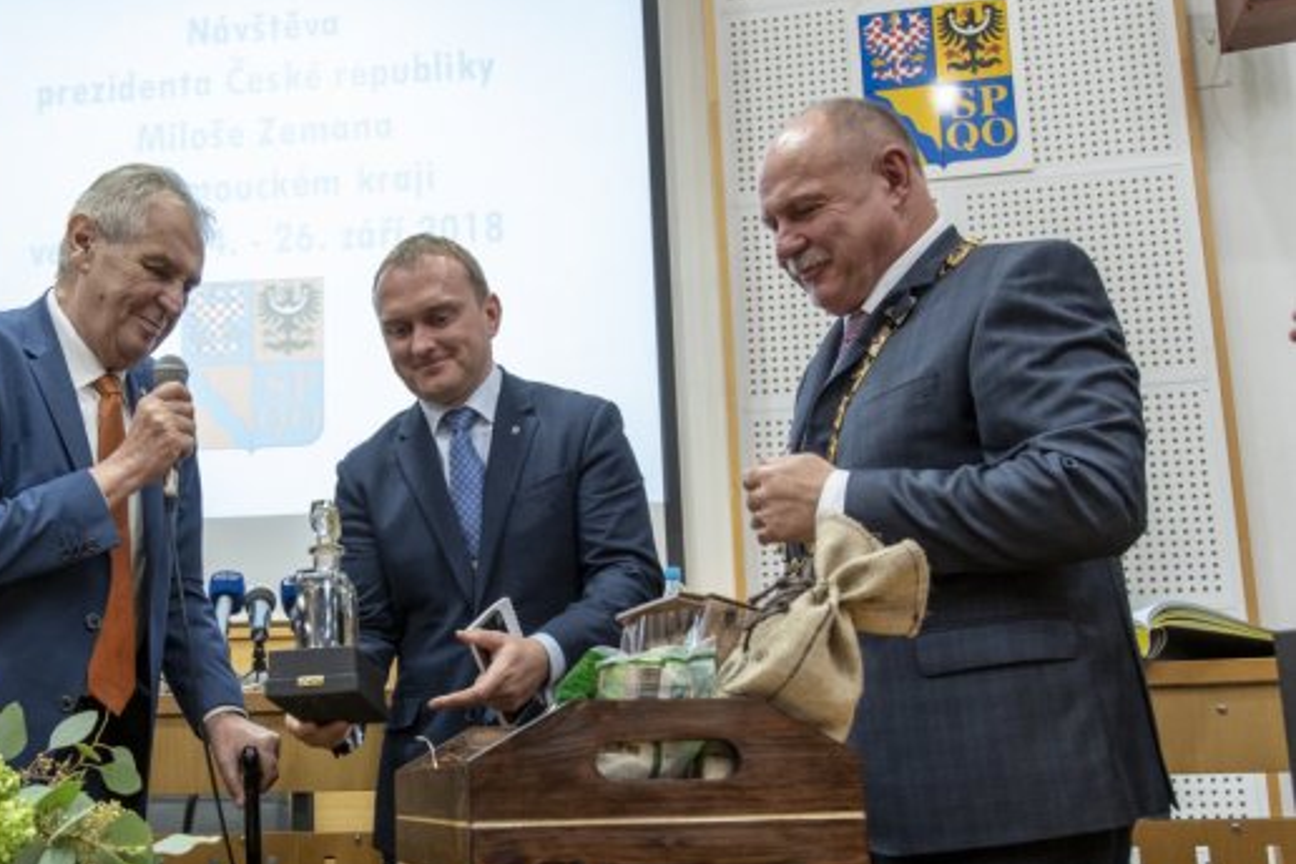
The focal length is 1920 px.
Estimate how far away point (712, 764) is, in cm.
188.6
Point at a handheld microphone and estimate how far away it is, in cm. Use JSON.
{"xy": [169, 378], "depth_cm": 280.7}
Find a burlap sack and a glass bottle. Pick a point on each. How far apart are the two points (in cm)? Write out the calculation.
Burlap sack: at (830, 626), depth ≈ 191.3 cm
Glass bottle: at (325, 586), depth ≈ 256.2 cm
Difference in the image plane ≈ 53.8 cm
Depth difference = 256.2 − 191.3 = 64.9 cm
Straight-line distance = √(difference in the image plane² + depth difference²) = √(53.8² + 64.9²) = 84.3 cm
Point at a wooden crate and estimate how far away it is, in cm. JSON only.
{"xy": [639, 835], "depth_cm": 183.7}
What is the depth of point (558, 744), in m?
1.838
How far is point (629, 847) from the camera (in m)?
1.836
